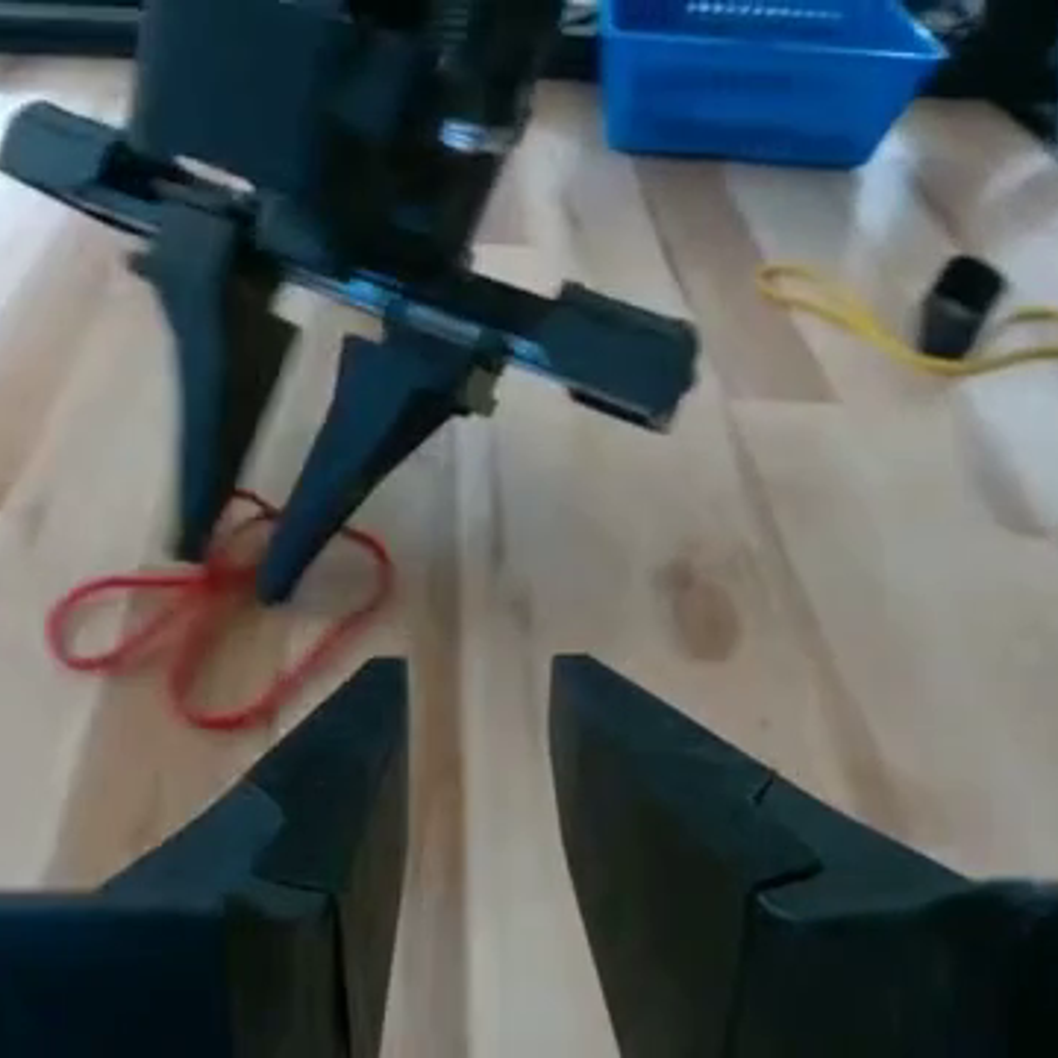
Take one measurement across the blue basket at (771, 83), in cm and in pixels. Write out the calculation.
Real span ≈ 14.1 cm
Edge pixels: (603, 83), (921, 83)
Span in pixels = 921 - 603 = 318 px
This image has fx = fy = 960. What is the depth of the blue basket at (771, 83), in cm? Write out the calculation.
Distance = focal length · real span / span in pixels = 960 · 14.1 / 318 = 42.6 cm
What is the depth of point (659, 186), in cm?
44.4
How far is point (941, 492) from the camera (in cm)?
29.4
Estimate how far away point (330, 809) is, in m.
0.068
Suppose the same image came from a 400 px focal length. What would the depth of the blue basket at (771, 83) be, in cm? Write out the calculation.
Distance = focal length · real span / span in pixels = 400 · 14.1 / 318 = 17.7 cm
